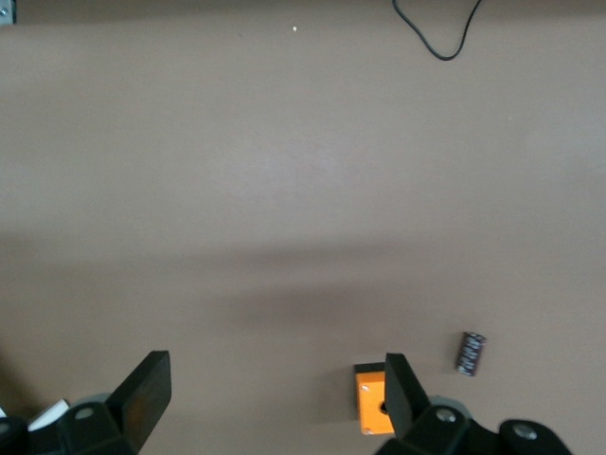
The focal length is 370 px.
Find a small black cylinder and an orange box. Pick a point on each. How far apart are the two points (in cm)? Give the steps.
Small black cylinder: at (471, 353), depth ~ 56.2 cm
Orange box: at (371, 398), depth ~ 52.3 cm
Difference across the image ~ 16.9 cm
Depth difference = 56.2 - 52.3 = 3.9 cm
Distance = sqrt(difference across the image**2 + depth difference**2) = sqrt(16.9**2 + 3.9**2) = 17.3 cm
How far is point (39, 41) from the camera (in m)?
0.526
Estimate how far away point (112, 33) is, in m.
0.528
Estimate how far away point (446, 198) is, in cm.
56.3
